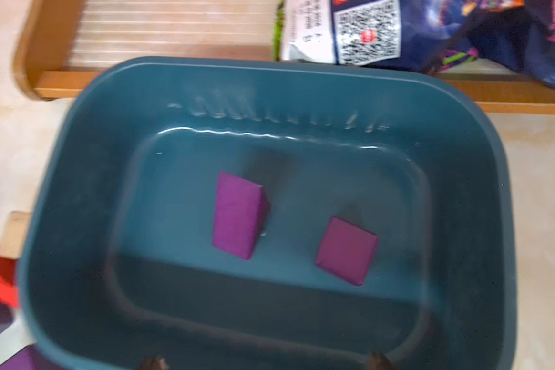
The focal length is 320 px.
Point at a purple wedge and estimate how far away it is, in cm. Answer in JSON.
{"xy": [238, 217], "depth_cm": 20.3}
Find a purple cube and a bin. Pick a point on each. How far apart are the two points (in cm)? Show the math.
Purple cube: pixel (345, 250), depth ≈ 18.7 cm
Bin: pixel (77, 210), depth ≈ 20.4 cm
Offset across the image ≈ 16.8 cm
Depth offset = 20.4 - 18.7 = 1.7 cm
Total distance = √(offset across the image² + depth offset²) = √(16.8² + 1.7²) = 16.9 cm
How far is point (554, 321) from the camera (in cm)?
19.3
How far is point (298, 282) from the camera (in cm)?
21.3
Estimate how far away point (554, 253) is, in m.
0.20
